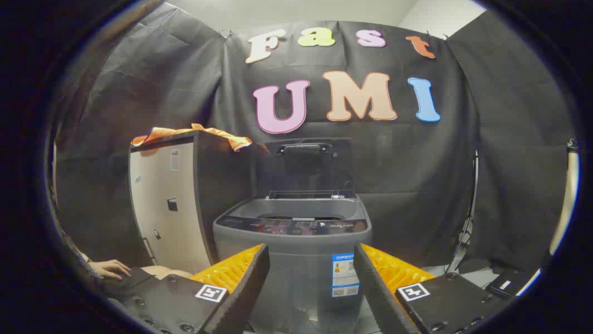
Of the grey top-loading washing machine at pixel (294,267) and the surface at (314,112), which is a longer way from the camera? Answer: I'd go with the surface at (314,112).
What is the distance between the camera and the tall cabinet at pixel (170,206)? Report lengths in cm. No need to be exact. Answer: 41 cm or so.
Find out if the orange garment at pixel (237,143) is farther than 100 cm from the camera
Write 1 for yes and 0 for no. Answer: 0
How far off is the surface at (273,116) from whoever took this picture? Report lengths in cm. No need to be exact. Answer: The surface at (273,116) sits about 87 cm away.
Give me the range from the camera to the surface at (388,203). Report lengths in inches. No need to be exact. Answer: Somewhere near 30 in.
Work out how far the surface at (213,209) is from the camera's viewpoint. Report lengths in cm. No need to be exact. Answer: Maybe 45 cm.
